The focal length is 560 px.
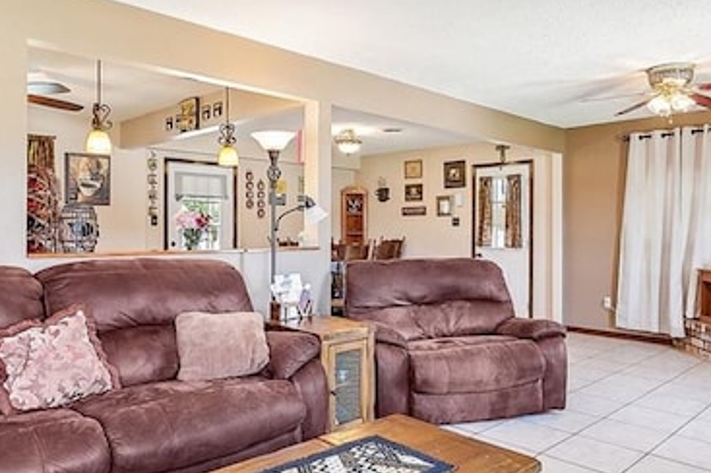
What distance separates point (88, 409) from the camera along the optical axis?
87.3 inches

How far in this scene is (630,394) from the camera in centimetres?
392

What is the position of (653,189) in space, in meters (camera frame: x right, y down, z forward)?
(3.07, -0.48, 5.53)

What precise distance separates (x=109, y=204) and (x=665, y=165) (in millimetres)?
6018

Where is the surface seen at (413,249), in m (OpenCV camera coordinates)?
(0.88, 0.19, 8.14)

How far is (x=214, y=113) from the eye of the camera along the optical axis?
5.25m

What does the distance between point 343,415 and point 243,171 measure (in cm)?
495

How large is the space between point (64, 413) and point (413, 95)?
347 centimetres

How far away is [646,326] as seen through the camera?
219 inches

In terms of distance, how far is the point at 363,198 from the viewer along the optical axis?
8839 mm

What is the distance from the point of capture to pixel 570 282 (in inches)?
253

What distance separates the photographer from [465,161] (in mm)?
7369

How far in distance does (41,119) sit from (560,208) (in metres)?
5.78

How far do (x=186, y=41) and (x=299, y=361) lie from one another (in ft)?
6.41

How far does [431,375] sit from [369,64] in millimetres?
2226

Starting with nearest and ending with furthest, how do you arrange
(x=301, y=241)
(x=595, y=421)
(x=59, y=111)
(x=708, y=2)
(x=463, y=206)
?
(x=708, y=2), (x=595, y=421), (x=301, y=241), (x=59, y=111), (x=463, y=206)

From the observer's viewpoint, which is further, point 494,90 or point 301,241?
point 494,90

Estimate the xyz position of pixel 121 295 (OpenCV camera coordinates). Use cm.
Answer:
(-112, 29, 277)

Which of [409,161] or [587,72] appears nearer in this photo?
[587,72]

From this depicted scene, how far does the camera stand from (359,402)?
3199 mm

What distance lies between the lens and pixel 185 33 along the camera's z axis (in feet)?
10.9

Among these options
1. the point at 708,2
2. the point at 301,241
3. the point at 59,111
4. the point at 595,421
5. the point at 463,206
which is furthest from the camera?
the point at 463,206

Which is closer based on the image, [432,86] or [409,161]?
[432,86]
